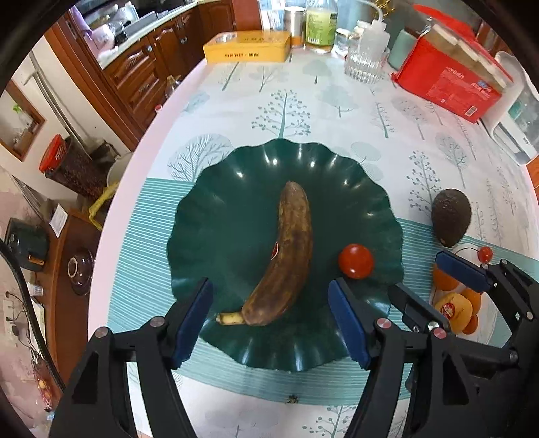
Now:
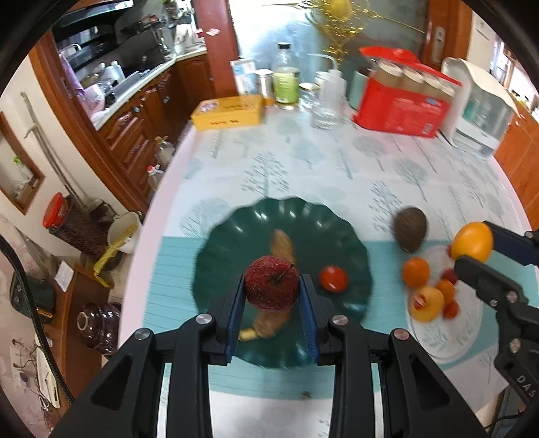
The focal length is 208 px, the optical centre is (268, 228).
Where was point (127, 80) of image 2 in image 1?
[141, 19]
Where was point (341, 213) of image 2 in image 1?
[374, 176]
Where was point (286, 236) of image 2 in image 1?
[301, 192]
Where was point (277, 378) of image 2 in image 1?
[261, 376]
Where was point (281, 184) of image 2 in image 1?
[301, 127]
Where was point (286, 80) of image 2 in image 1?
[320, 20]
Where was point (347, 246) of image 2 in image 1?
[378, 219]
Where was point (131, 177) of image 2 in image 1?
[137, 116]
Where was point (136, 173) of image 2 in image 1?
[142, 112]
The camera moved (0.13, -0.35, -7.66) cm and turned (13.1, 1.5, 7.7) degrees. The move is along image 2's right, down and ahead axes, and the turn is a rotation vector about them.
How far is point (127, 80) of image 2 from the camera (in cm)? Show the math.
Same point in image 1: (141, 19)
Lens distortion: too large to triangulate
Depth by eye ≈ 89.1 cm
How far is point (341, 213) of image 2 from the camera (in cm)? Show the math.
Same point in image 1: (374, 176)
Lens distortion: too large to triangulate
Depth by eye ≈ 32.8 cm
